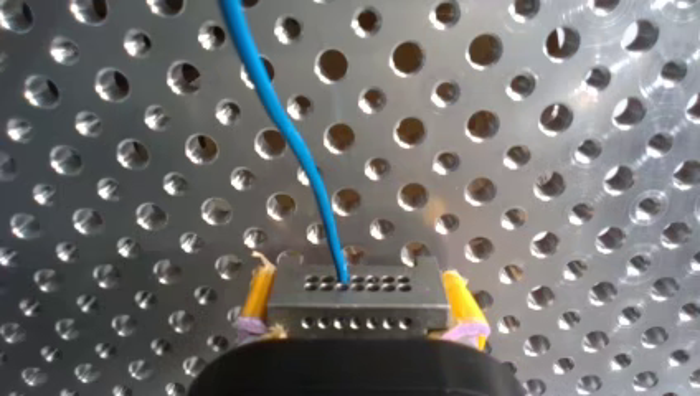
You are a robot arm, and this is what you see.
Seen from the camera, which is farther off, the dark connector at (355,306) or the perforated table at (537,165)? the perforated table
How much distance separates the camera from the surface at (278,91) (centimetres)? 13.6 cm
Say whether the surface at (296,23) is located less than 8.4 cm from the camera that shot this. no
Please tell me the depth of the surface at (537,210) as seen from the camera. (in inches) 5.9 in
